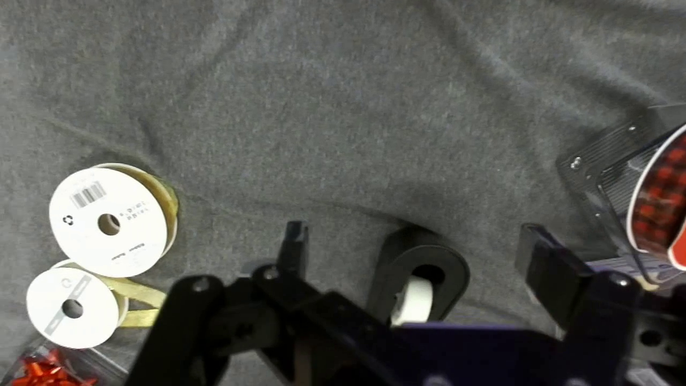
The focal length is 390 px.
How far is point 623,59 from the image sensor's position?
318 millimetres

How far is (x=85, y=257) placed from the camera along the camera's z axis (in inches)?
13.66

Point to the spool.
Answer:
(662, 199)

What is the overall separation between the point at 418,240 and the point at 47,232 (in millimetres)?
334

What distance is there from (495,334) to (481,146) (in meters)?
0.27

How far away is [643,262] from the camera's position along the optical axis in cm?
28.3

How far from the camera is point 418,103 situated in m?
0.33

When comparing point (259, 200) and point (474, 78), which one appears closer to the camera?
point (474, 78)

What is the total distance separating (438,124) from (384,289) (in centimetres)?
14.5

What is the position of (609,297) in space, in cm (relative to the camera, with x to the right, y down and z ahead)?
(6.9, 2.6, 10.2)

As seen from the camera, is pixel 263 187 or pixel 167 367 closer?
pixel 167 367

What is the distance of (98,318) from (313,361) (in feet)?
1.16

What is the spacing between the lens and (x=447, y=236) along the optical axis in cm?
36.1

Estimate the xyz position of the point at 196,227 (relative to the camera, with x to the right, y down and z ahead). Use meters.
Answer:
(-0.134, 0.030, 0.359)

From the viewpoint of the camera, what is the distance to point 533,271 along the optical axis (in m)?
0.15

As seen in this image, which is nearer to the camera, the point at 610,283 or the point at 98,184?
the point at 610,283

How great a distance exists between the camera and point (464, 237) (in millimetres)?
361

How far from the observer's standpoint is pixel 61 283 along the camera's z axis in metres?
0.36
